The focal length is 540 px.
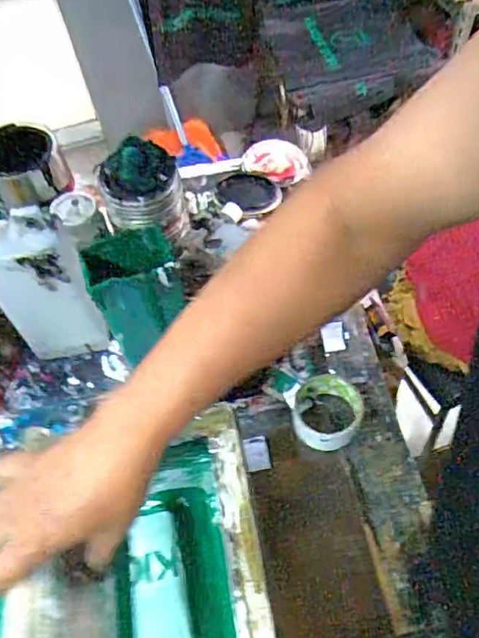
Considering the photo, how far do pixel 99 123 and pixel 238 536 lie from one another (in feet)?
6.85

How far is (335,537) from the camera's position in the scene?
598 mm

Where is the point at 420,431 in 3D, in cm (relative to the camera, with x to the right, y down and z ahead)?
(44.1, 27.5, 126.3)

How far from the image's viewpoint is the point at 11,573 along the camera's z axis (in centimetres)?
34.5

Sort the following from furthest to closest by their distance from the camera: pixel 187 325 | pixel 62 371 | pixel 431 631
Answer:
1. pixel 62 371
2. pixel 431 631
3. pixel 187 325

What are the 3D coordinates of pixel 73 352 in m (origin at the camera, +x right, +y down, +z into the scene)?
(-0.219, 0.050, 0.743)

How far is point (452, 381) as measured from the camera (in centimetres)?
91.7

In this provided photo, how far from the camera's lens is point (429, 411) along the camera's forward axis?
0.95m

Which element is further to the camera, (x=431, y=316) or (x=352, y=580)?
(x=431, y=316)

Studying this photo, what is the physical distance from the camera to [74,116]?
2.47m

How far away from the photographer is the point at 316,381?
0.68 meters

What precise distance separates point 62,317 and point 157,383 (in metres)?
0.36

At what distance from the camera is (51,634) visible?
1.148ft

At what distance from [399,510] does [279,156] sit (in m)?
0.61

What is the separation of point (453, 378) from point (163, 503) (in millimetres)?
585

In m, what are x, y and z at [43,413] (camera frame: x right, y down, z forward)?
(-0.249, 0.126, 0.710)

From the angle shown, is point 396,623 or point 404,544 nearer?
point 396,623

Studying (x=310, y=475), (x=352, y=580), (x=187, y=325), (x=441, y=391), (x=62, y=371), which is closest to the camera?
(x=187, y=325)

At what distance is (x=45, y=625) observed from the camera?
349 millimetres

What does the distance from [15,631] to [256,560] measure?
8.12 inches

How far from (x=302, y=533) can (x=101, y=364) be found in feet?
1.11

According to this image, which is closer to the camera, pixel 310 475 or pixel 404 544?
pixel 404 544

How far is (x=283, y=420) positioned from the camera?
68.3cm
